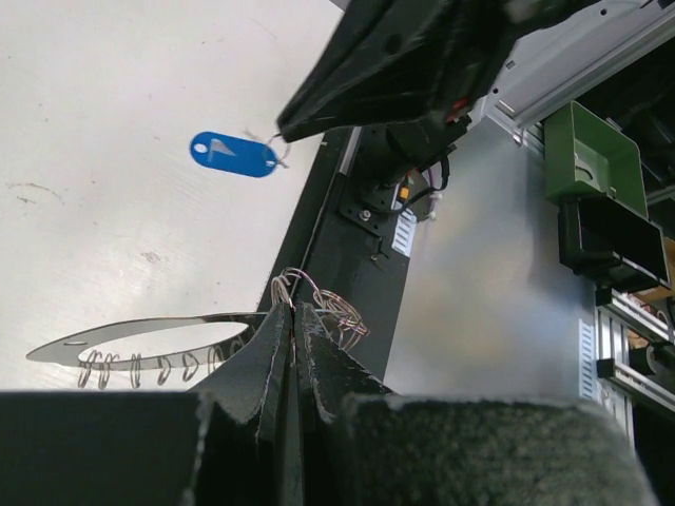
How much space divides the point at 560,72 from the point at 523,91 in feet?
0.201

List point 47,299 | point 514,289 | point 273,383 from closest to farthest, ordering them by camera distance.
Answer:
point 273,383 < point 47,299 < point 514,289

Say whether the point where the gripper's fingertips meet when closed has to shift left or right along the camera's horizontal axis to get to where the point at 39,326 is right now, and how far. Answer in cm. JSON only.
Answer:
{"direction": "left", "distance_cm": 22.9}

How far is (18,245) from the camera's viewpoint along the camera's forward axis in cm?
36.2

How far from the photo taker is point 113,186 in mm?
422

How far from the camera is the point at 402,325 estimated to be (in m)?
0.552

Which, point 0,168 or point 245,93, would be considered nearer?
point 0,168

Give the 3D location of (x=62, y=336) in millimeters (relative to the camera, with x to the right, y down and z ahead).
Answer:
(-227, 69, 358)

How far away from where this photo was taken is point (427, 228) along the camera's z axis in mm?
632

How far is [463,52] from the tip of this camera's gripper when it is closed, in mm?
144

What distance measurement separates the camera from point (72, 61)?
443 mm

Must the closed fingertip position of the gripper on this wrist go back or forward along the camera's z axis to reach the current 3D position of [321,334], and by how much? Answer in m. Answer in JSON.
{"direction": "back", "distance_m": 0.037}

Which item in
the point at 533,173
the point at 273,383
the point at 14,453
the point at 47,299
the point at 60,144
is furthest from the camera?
the point at 533,173

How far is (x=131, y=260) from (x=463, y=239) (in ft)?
1.467

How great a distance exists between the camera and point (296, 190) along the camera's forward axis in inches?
21.16

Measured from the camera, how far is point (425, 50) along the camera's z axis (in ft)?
0.700

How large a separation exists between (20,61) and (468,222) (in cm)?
57.9

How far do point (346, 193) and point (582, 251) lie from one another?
0.407 metres

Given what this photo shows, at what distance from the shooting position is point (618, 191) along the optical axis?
2.970 feet

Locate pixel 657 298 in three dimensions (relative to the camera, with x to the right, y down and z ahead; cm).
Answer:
(168.7, 24.4, 253.5)

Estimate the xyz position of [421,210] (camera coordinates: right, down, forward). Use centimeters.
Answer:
(11.2, -5.8, 63.1)

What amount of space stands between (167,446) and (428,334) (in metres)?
0.559

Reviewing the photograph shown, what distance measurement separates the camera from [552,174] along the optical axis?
0.811 m

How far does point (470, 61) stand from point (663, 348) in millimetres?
847

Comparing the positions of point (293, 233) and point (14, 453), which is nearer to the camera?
point (14, 453)

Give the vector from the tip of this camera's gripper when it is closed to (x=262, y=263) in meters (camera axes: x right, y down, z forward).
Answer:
(-0.067, -0.009, 0.332)
